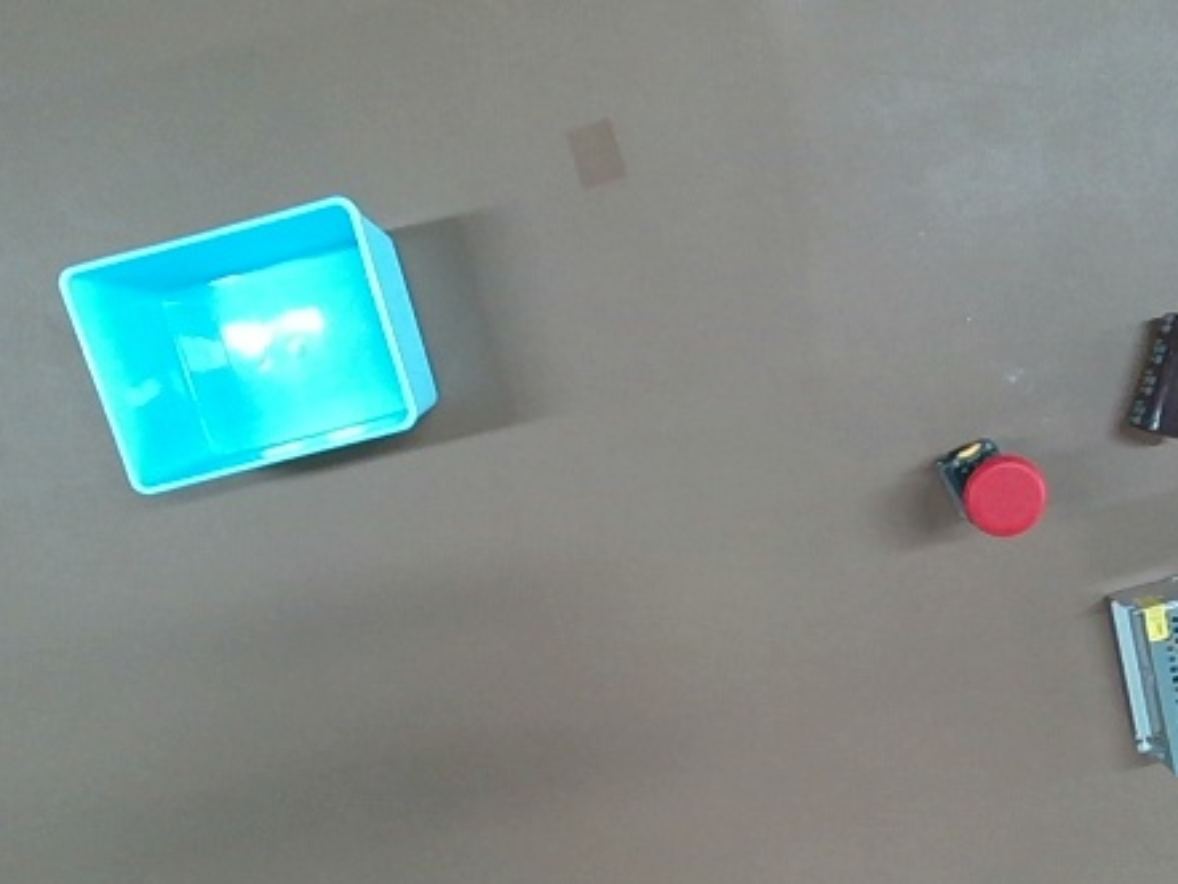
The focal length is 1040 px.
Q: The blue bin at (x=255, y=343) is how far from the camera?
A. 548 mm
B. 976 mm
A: A
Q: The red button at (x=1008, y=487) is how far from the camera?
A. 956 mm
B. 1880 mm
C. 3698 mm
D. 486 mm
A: D
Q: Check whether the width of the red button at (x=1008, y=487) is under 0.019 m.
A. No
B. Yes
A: A
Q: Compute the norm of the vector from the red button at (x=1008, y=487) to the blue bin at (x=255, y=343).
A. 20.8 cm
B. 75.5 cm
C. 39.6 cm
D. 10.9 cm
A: C
